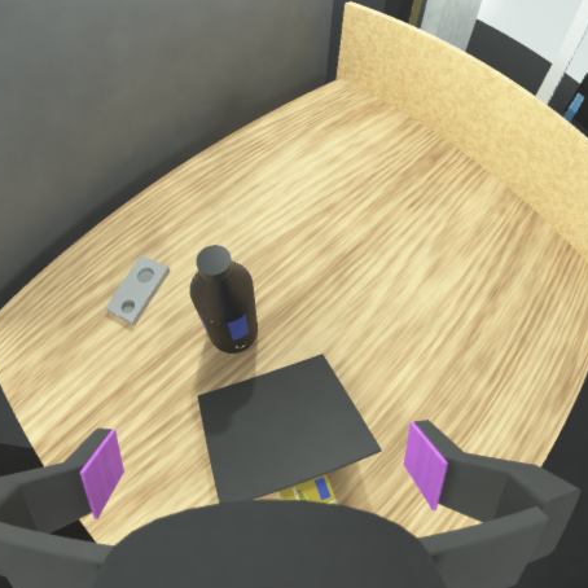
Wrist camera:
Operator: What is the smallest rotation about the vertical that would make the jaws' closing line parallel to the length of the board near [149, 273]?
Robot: 62°
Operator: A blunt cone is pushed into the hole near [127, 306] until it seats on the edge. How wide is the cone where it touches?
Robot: 20 mm
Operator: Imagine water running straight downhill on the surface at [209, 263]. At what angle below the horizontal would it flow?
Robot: 0°
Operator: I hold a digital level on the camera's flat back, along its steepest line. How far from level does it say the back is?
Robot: 27°
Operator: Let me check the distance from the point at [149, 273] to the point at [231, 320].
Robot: 193 mm
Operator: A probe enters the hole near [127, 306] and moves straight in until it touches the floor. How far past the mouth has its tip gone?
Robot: 9 mm
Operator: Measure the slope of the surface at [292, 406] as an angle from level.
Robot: 32°
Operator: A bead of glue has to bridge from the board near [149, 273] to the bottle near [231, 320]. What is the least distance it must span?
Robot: 89 mm
